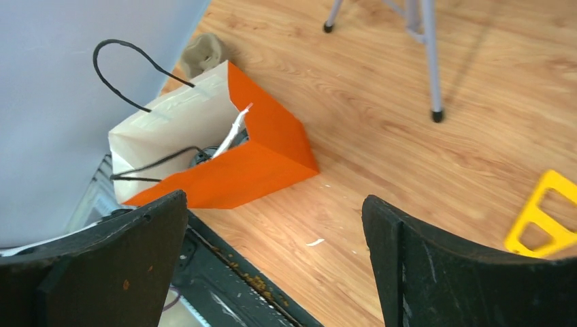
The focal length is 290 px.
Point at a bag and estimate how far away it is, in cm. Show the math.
Position in the image: (165, 141)
Endpoints: (118, 123), (301, 123)
Size in the image = 301 - 118 = 183 px
Physical size ≈ 30.0 cm
Depth = focal length · physical size / size in the image = 290 · 30.0 / 183 = 47.5 cm
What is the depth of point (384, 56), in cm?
55.0
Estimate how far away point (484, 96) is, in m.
0.472
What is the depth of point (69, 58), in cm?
63.3
